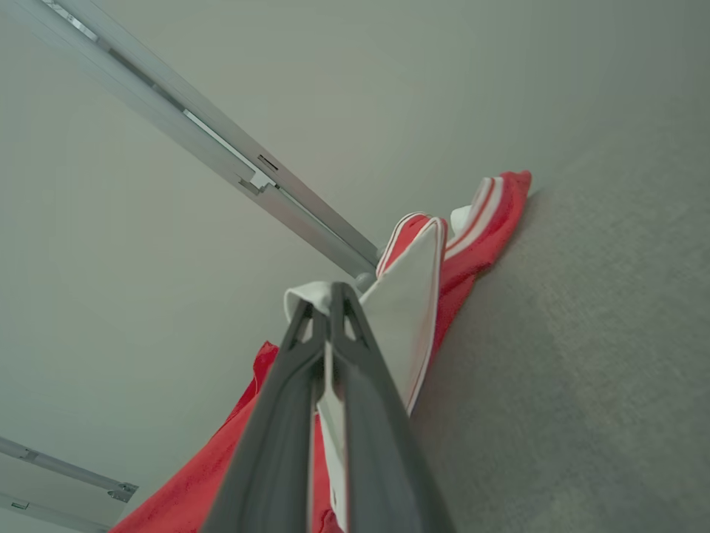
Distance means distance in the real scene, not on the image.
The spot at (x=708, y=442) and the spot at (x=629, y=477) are 30 millimetres apart.
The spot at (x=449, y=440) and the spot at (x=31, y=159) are 615 millimetres apart.
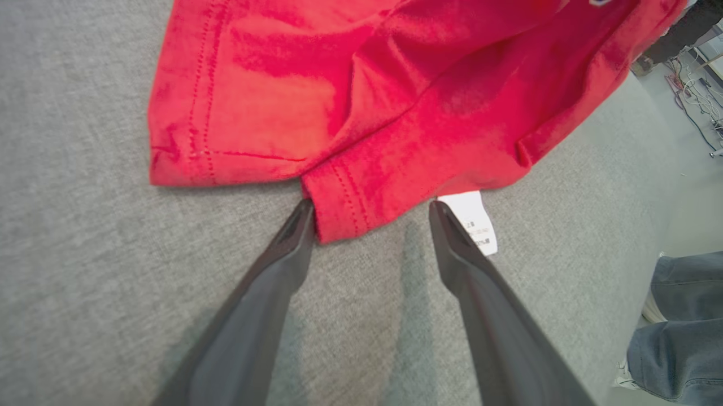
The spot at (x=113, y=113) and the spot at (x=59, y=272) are 54 millimetres apart.
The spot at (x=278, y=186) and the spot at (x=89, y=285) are 61 millimetres apart.
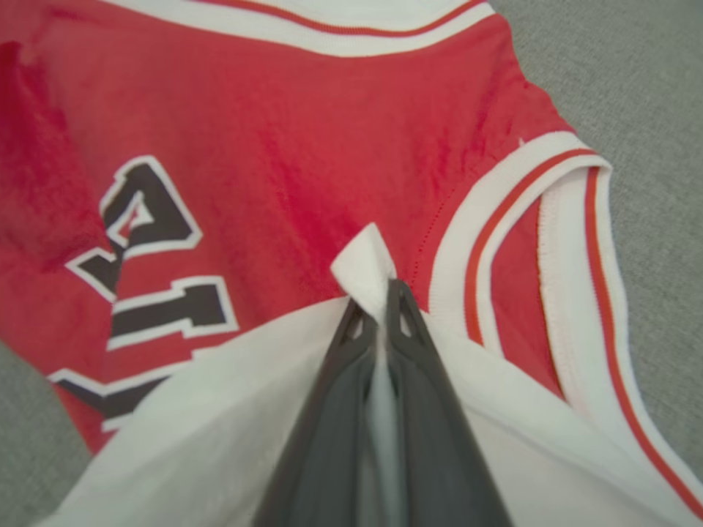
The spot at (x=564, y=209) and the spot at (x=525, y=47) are 77 millimetres apart.
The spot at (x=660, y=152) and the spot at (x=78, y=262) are 197 millimetres apart.
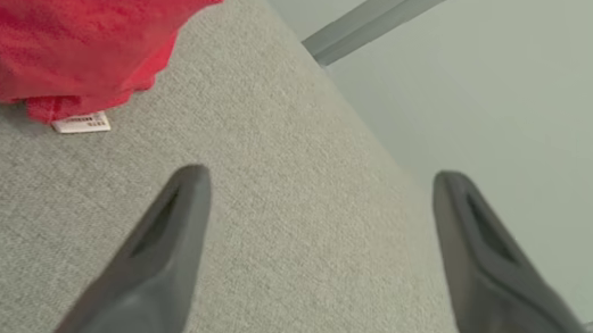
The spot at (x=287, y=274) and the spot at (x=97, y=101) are 134 millimetres apart.
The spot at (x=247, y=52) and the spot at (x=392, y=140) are 568 millimetres apart.
